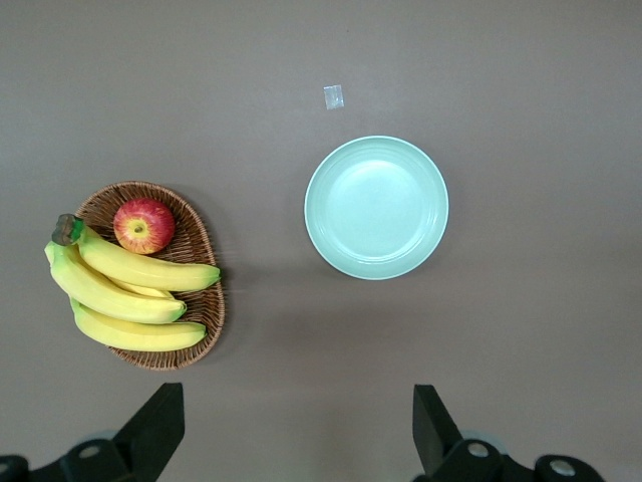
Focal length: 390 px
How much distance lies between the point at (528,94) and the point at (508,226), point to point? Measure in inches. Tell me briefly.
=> Straight line: 7.1 inches.
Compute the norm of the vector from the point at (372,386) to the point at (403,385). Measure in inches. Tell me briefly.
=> Straight line: 1.9 inches.
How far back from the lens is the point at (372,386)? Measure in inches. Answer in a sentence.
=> That's 23.8 inches.
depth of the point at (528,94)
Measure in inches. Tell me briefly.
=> Maybe 20.7 inches.
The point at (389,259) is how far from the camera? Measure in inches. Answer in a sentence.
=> I'd say 22.0 inches.
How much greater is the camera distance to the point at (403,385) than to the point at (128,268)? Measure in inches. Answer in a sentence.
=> The point at (403,385) is 3.8 inches farther back.
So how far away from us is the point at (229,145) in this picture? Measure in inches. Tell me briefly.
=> Maybe 21.6 inches.
